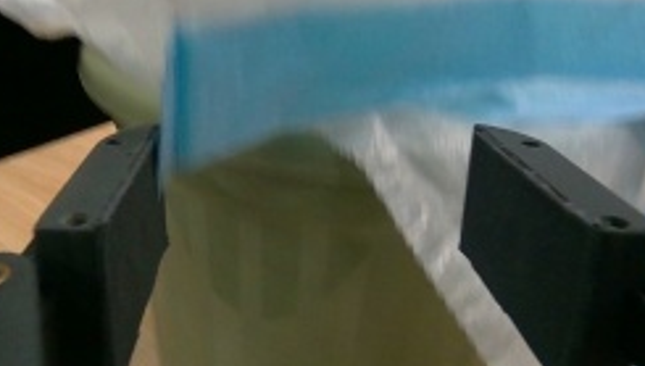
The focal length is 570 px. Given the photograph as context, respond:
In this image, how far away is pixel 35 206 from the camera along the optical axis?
45.2cm

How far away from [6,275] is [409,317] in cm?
14.5

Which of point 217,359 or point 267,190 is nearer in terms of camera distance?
point 267,190

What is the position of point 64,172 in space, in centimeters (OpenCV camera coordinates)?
(-23.7, -0.9, 50.4)

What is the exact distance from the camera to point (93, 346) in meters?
0.073

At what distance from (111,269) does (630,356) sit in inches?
2.69

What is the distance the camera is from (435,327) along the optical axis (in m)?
0.198

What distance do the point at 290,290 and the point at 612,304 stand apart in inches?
4.53

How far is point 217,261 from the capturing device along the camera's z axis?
185mm

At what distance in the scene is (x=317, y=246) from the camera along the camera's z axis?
6.80 inches

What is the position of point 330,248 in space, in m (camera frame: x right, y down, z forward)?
(0.002, 0.019, 0.173)

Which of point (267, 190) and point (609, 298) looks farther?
point (267, 190)

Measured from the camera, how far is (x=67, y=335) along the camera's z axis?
7.2cm

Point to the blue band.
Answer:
[443,67]

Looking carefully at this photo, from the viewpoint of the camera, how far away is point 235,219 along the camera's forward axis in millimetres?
172

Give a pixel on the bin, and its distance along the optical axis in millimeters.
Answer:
[301,319], 188 millimeters

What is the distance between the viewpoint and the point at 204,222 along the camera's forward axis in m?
0.178

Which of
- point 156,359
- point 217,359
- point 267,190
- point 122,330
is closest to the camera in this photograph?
point 122,330

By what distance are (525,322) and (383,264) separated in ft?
0.285
